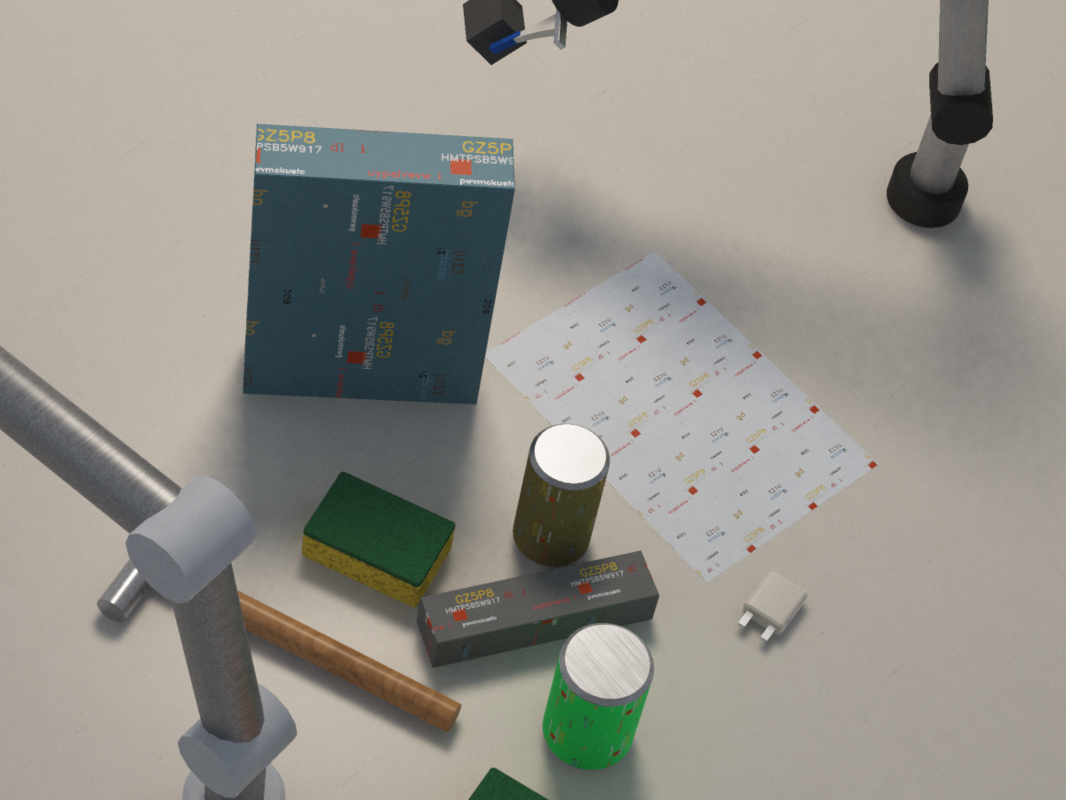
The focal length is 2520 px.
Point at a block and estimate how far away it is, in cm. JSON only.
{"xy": [492, 25], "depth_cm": 223.2}
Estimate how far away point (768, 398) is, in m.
2.253
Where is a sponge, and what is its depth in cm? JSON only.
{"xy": [377, 539], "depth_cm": 206.6}
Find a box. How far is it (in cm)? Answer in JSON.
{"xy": [536, 608], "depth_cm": 204.4}
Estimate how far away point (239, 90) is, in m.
2.397
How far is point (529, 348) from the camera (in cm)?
225.3
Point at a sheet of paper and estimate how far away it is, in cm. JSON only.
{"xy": [683, 413], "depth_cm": 223.1}
